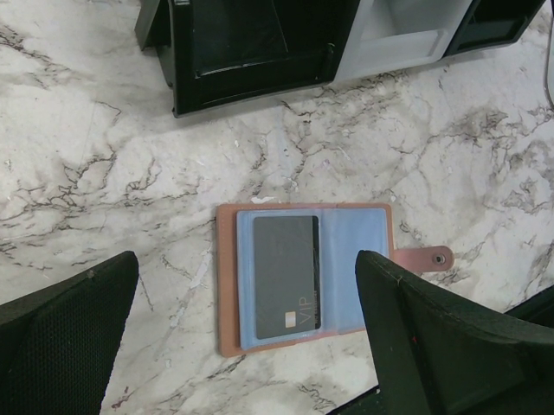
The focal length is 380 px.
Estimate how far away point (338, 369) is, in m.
0.300
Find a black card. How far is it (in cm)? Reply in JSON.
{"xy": [286, 277], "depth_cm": 27.1}
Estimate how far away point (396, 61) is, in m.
0.294
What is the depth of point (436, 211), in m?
0.357
